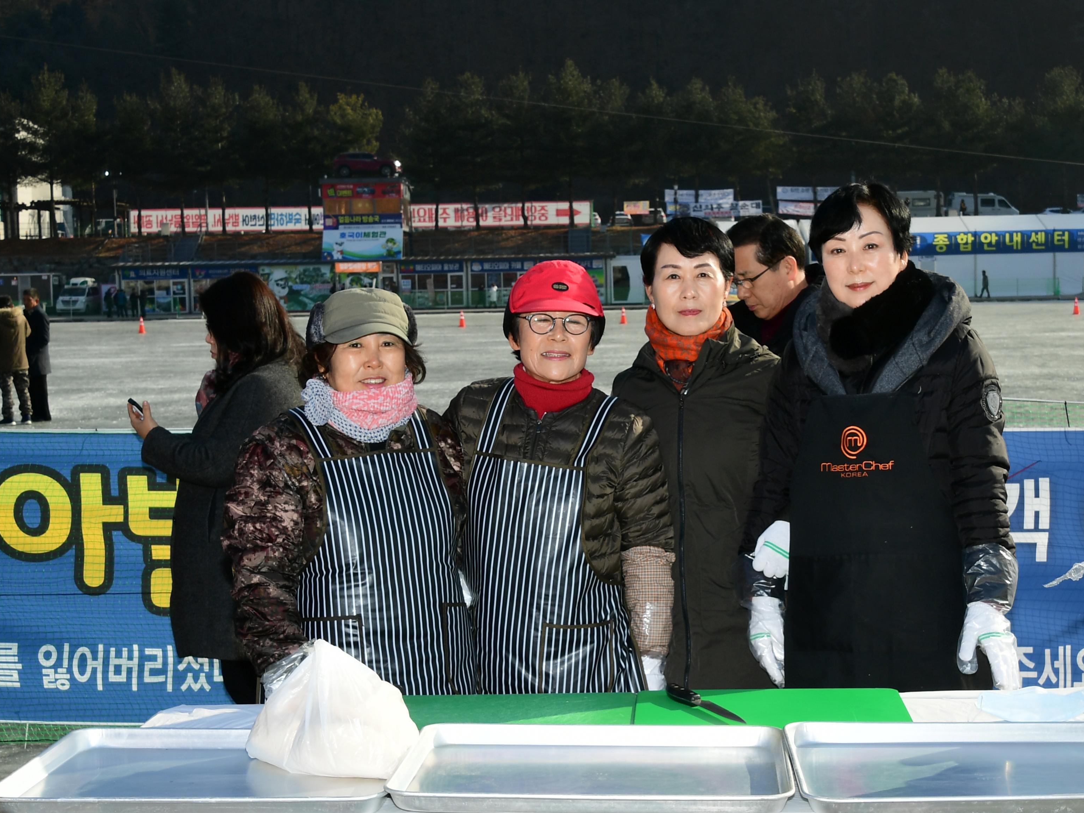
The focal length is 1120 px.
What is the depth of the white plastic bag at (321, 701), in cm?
183.2
